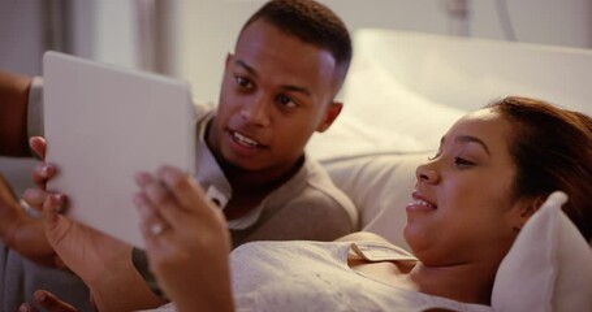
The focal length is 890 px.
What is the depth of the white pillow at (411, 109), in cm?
198.9
